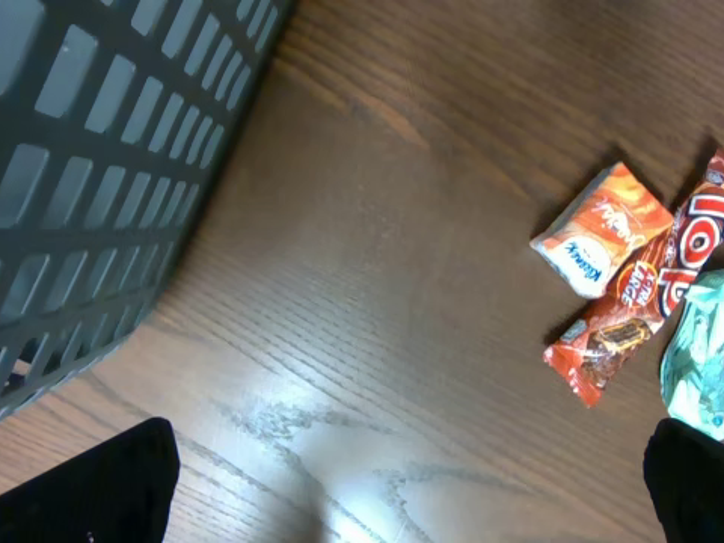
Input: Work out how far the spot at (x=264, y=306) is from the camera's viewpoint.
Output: It's roughly 340 millimetres from the lens.
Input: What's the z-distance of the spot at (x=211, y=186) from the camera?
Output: It's roughly 339 millimetres from the lens.
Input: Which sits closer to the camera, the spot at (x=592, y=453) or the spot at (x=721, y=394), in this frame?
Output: It's the spot at (x=721, y=394).
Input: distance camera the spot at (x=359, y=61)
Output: Close to 326 millimetres.
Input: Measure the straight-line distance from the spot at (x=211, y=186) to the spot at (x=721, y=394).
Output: That's roughly 352 millimetres.
